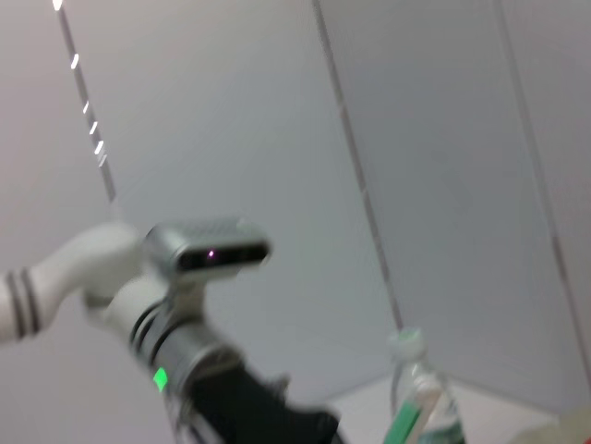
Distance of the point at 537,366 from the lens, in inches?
27.0in
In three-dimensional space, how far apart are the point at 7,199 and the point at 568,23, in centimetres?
72.2cm
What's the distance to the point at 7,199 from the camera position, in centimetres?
78.3cm
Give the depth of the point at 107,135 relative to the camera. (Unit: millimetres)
841mm
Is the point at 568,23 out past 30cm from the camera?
Yep
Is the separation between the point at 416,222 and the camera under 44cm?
Nope
